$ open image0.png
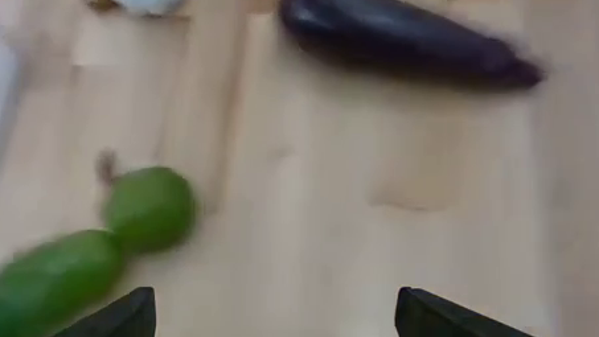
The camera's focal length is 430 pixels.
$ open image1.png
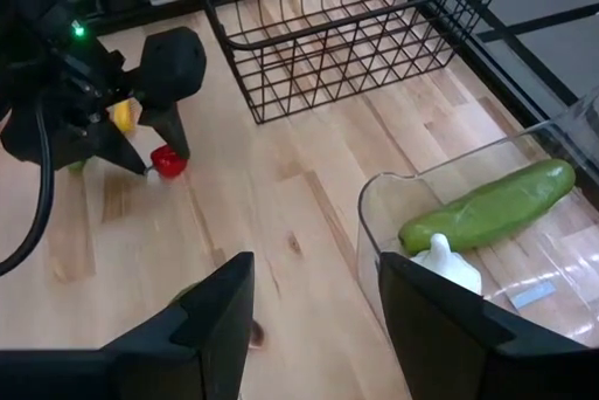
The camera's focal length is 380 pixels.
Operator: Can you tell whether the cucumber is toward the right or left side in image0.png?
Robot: left
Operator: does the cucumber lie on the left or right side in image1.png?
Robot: right
